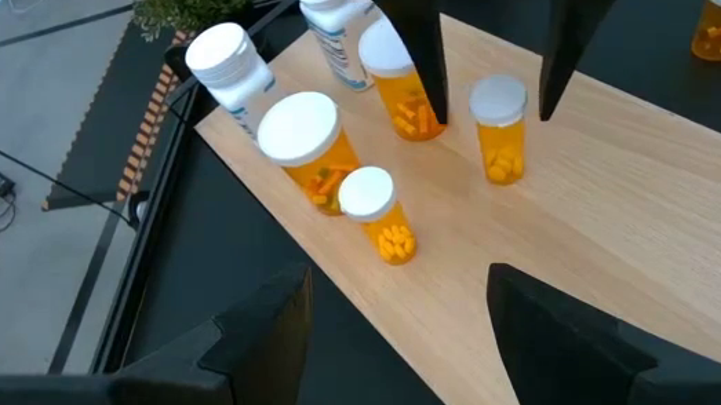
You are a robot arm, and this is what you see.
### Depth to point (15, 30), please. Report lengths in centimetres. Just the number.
332.6

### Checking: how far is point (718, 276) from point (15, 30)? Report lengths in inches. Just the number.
171.6

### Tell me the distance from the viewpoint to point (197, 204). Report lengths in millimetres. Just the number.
534

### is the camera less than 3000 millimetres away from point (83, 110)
Yes

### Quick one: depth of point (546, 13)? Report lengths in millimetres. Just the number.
511

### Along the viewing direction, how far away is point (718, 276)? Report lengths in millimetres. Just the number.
196

